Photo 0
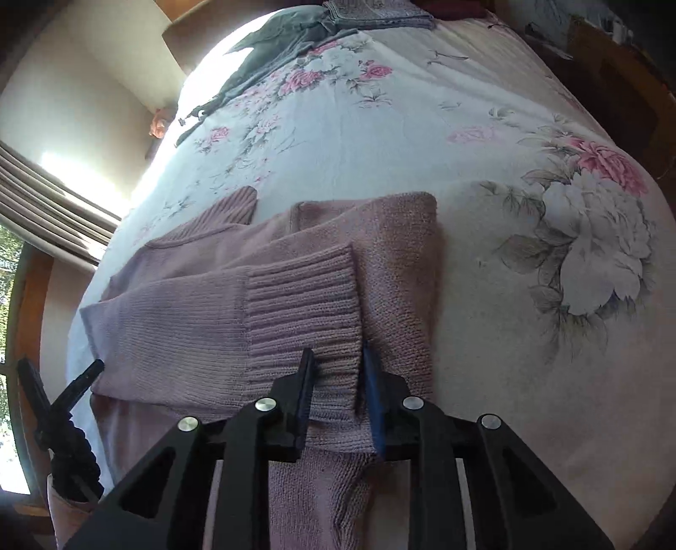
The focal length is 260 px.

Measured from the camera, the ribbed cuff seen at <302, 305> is 5.5 in away.
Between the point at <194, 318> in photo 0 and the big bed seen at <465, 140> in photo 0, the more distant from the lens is the big bed seen at <465, 140> in photo 0.
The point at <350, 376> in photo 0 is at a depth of 4.5 in.
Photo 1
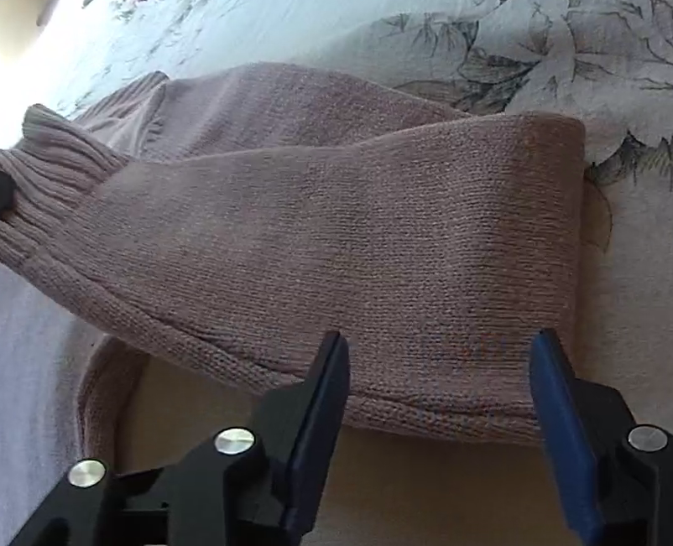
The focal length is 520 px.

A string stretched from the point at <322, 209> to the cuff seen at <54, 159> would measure 5.3 in.
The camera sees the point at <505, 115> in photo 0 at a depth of 10.3 in.
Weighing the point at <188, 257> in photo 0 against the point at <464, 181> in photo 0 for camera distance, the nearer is the point at <464, 181> in photo 0.
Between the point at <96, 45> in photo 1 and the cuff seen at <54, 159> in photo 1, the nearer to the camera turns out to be the cuff seen at <54, 159> in photo 1.
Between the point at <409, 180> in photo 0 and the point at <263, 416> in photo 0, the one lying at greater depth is the point at <409, 180> in photo 0.
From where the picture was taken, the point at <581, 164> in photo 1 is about 6.8 in away.
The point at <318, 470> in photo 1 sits 3.4 in from the camera.
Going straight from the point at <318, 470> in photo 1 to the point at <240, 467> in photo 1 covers 0.6 in.
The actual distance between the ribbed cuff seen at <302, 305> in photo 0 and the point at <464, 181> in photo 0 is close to 6.8 in.
